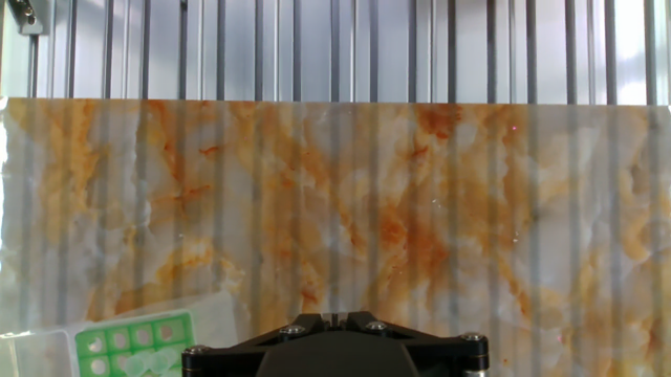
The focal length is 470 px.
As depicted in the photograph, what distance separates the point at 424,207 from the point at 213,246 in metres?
0.222

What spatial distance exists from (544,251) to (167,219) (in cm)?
38.8

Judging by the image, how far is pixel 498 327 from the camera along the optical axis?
0.478m

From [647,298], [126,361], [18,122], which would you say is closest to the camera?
[126,361]

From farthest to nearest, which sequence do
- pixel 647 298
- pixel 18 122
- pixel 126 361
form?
pixel 18 122 → pixel 647 298 → pixel 126 361

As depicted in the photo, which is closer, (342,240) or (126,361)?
(126,361)

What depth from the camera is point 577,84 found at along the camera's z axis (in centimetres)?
48.8

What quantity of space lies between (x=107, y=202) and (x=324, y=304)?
25.0 centimetres

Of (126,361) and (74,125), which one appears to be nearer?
(126,361)

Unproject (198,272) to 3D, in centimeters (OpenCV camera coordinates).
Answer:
(-14.6, 8.0, 49.1)

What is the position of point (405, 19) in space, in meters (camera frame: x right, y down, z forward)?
(0.069, -0.185, 0.498)

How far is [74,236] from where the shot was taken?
19.54 inches

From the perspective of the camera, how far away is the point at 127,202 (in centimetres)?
49.7

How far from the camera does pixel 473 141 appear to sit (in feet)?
1.601

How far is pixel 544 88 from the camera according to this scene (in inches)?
19.24

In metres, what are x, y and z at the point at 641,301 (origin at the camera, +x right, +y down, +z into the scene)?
(0.301, 0.106, 0.474)

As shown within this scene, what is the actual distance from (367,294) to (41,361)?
1.124 ft

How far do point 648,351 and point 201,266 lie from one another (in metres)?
0.458

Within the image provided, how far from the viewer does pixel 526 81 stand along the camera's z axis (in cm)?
49.0

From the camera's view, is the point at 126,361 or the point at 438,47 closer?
the point at 126,361

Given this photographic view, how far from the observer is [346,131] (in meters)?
0.493

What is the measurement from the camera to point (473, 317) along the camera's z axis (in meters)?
0.479

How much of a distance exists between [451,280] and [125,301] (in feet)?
1.101
